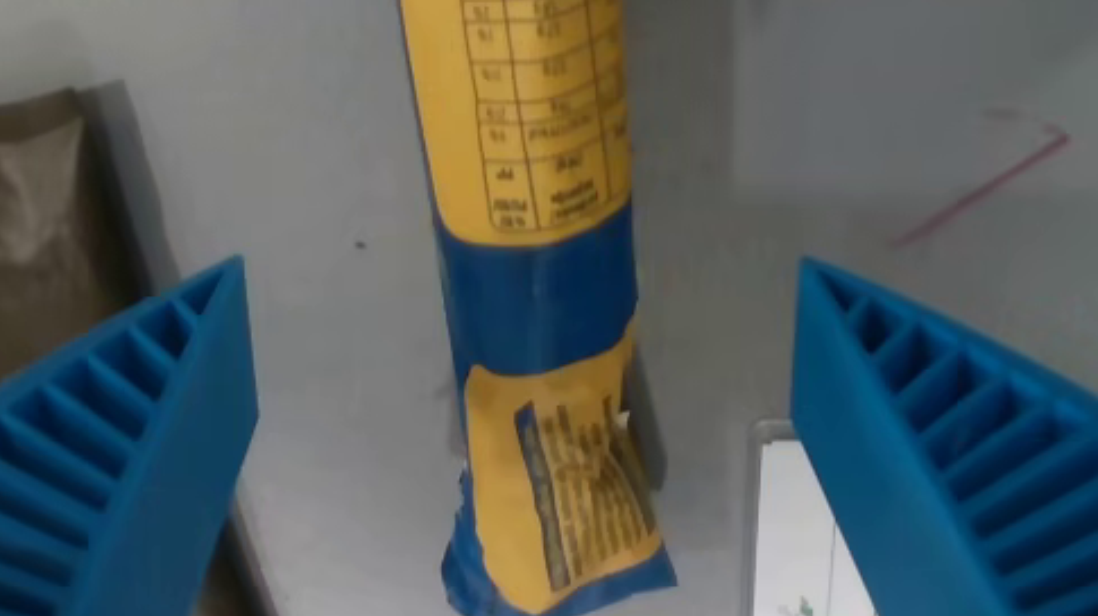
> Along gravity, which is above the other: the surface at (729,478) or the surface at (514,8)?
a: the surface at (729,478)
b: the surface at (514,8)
b
